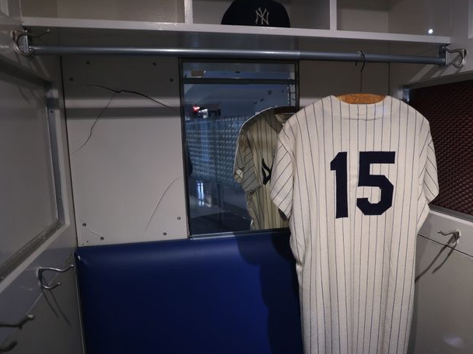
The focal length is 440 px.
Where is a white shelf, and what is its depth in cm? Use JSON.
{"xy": [205, 32], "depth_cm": 109.1}
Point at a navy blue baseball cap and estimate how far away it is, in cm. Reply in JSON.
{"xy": [256, 13], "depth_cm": 118.8}
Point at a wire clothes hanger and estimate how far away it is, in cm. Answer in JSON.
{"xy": [360, 94], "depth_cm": 113.9}
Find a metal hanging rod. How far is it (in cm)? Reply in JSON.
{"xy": [233, 53], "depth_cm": 110.3}
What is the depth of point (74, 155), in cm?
135.6
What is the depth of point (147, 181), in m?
1.424
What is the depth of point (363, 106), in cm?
113.5
